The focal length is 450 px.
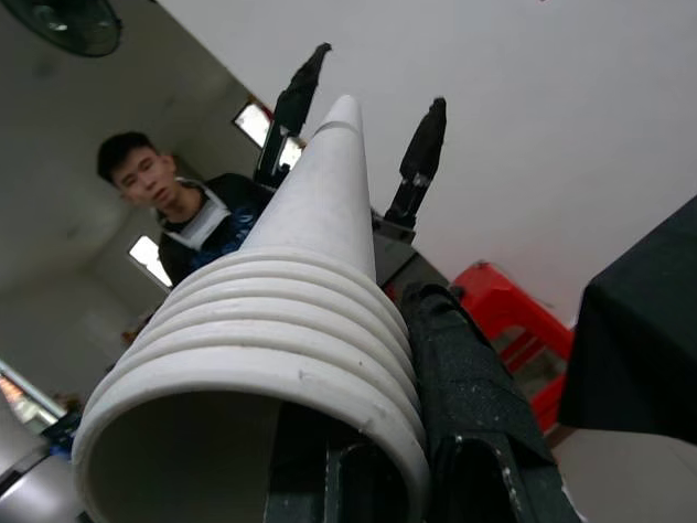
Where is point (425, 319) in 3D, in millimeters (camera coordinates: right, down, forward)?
(13, 10, 78)

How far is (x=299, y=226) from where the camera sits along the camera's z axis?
0.10 m

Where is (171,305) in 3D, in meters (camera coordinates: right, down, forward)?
(-0.026, 0.006, 0.067)

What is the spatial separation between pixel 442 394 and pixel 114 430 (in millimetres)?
47

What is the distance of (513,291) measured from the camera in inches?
36.29

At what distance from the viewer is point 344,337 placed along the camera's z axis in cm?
6.0

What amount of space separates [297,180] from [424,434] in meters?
0.10

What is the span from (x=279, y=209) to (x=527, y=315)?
2.977ft

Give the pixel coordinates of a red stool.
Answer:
(504, 310)

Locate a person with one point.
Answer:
(184, 228)

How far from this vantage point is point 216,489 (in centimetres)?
7.6

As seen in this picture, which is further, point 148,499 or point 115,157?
point 115,157

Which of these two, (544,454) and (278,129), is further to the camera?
(278,129)

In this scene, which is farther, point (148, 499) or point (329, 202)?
point (329, 202)

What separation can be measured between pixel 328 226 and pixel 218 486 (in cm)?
5.4

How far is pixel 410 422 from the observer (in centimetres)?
6.1

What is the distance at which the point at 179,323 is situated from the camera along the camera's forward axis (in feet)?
0.20

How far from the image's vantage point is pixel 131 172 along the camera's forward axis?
1032 mm

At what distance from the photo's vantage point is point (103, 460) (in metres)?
0.06
